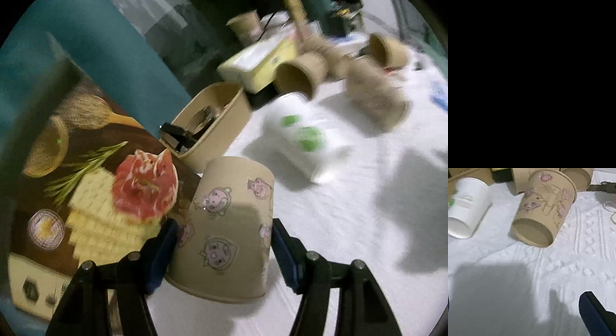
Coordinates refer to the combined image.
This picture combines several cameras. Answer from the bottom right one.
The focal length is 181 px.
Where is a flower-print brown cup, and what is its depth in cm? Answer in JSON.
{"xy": [544, 209], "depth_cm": 20.3}
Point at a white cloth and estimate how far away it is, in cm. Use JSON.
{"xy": [510, 280], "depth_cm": 21.4}
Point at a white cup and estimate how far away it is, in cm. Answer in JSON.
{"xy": [467, 204], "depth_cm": 27.4}
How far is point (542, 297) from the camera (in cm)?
18.7
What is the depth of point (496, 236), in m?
0.281
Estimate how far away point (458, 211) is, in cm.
26.5
